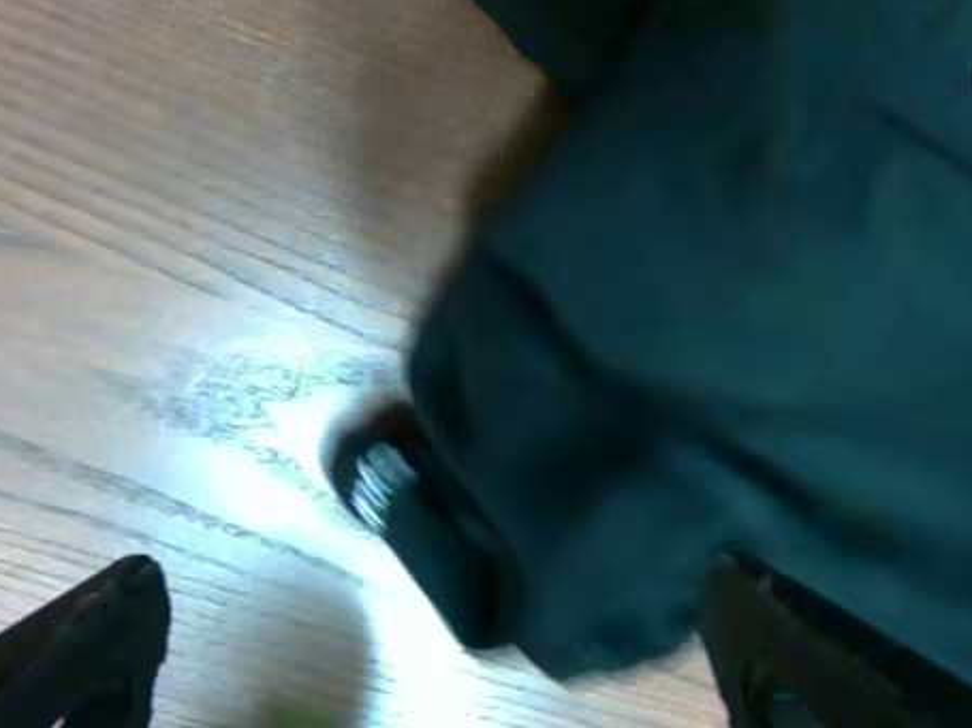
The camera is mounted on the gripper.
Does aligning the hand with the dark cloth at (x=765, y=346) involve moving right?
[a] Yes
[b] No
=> [a]
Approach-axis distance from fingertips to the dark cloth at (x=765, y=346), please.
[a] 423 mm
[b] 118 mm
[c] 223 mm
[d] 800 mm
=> [b]
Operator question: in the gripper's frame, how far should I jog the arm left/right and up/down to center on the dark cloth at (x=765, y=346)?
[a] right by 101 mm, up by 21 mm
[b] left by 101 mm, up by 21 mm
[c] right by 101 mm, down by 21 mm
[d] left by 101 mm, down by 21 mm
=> [c]
